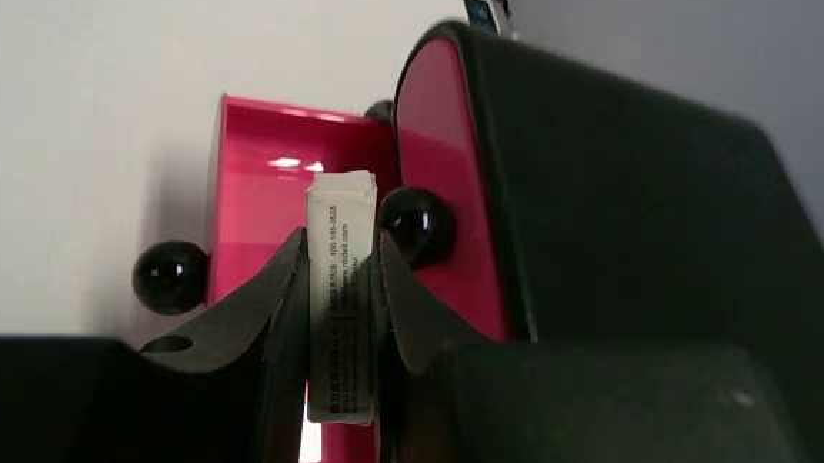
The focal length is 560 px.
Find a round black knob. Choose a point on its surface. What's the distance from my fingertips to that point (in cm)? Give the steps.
Where the fingertips would meet: pixel (343, 243), depth ≈ 14.9 cm
Round black knob: pixel (172, 269), depth ≈ 21.6 cm
Ahead = object depth - fingertip depth = 21.6 - 14.9 = 6.7 cm
Right of the fingertips ≈ -6.9 cm
Down from the fingertips ≈ 1.7 cm
Straight-line distance = √(ahead² + right² + down²) = √(6.7² + (-6.9)² + 1.7²) = 9.8 cm
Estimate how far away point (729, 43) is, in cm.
40.1
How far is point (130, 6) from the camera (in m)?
0.390
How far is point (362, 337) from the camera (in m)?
0.119
